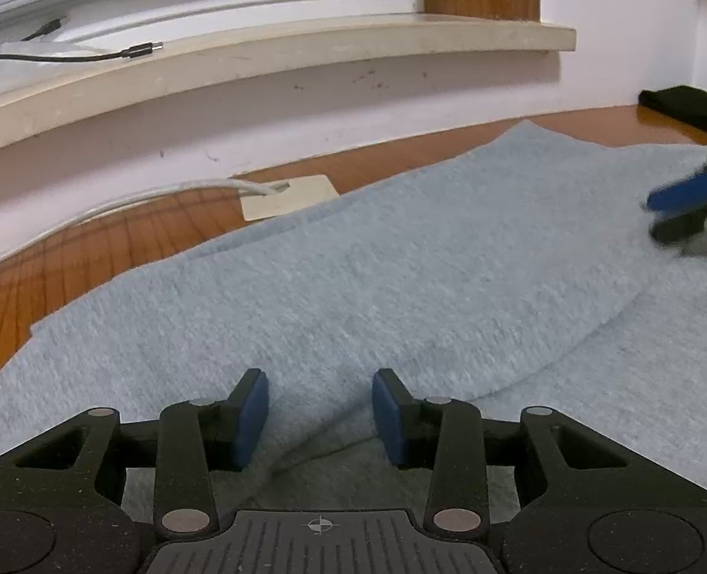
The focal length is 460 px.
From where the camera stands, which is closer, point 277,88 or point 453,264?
point 453,264

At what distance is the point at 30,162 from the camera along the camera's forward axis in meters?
0.263

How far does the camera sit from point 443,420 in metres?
0.095

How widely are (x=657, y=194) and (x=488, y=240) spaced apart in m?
0.150

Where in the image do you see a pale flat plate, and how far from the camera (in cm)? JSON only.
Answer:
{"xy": [288, 195], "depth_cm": 32.2}

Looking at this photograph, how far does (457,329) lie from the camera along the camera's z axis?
190 mm

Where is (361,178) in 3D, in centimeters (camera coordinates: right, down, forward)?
(0.6, -8.3, 34.7)

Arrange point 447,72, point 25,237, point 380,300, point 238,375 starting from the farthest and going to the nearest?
1. point 447,72
2. point 25,237
3. point 380,300
4. point 238,375

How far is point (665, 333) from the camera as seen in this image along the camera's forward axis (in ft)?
0.627

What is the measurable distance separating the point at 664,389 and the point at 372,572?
0.175m

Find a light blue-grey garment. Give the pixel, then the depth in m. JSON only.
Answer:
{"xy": [372, 270], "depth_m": 0.227}

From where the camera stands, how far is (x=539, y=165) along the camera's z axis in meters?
0.327

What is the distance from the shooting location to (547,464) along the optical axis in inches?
2.91

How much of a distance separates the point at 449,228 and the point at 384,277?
0.062 metres

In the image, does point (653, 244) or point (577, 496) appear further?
point (653, 244)

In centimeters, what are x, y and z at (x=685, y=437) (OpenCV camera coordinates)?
(13.5, 6.1, 14.4)

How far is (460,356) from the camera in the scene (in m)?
0.179

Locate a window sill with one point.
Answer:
(186, 78)

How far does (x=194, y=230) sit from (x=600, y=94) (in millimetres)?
573

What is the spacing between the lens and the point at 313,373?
0.165m
